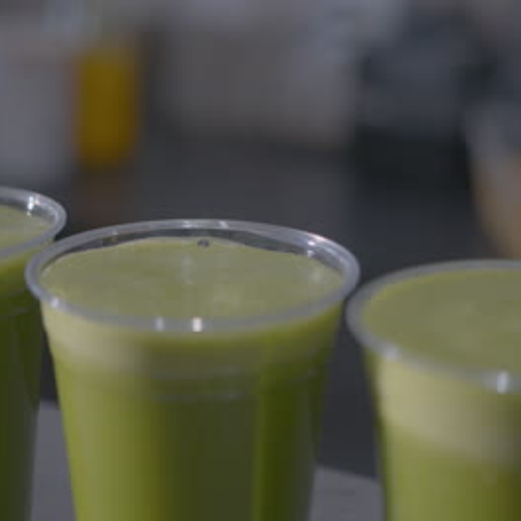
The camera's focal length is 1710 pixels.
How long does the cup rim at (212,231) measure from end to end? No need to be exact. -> 4 in
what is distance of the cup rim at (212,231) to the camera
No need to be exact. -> 20 in
